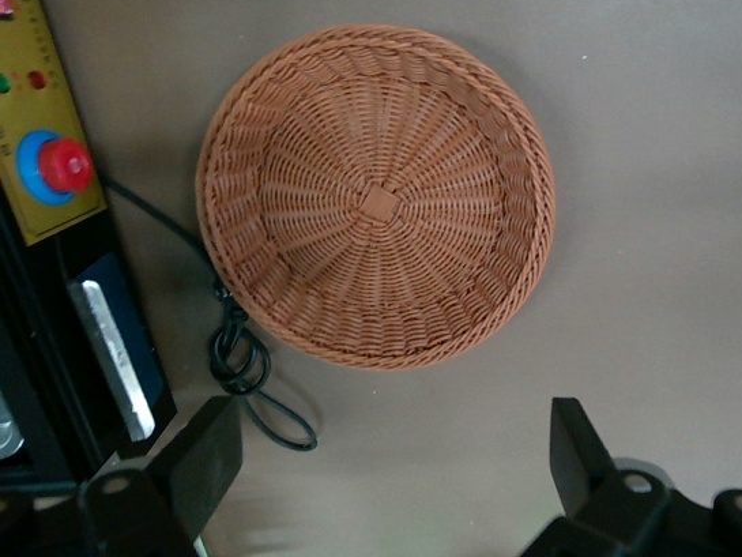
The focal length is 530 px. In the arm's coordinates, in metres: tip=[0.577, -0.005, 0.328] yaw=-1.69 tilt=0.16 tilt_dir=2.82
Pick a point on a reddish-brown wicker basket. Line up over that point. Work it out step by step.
Reddish-brown wicker basket: pixel (376, 179)
Spot straight below the gripper: (434, 183)
Gap right in the picture ≈ -0.050 m
Gap up in the picture ≈ 0.005 m
Picture right, in the arm's axes = (cos(yaw), sin(yaw)) = (cos(-1.69), sin(-1.69)) = (-0.119, -0.993)
Picture up, in the arm's axes = (-sin(yaw), cos(yaw)) = (0.993, -0.119)
Move = gap right × picture right + gap up × picture up = -0.050 × (-0.119, -0.993) + 0.005 × (0.993, -0.119) = (0.011, 0.049) m
Target = tip + move = (0.577, -0.005) + (0.011, 0.049) = (0.588, 0.044) m
Length of the move = √(0.011² + 0.049²) = 0.050 m
Lined up before moving (within 0.02 m)? 0.050 ≥ 0.02, so no
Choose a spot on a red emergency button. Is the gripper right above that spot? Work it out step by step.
Red emergency button: pixel (64, 165)
Spot straight below the gripper: (434, 183)
Gap right in the picture ≈ -0.285 m
Gap up in the picture ≈ 0.030 m
Picture right, in the arm's axes = (cos(yaw), sin(yaw)) = (cos(-1.69), sin(-1.69)) = (-0.119, -0.993)
Picture up, in the arm's axes = (-sin(yaw), cos(yaw)) = (0.993, -0.119)
Move = gap right × picture right + gap up × picture up = -0.285 × (-0.119, -0.993) + 0.030 × (0.993, -0.119) = (0.064, 0.279) m
Target = tip + move = (0.577, -0.005) + (0.064, 0.279) = (0.641, 0.274) m
Length of the move = √(0.064² + 0.279²) = 0.286 m
Lined up (within 0.02 m)? 0.286 ≥ 0.02, so no
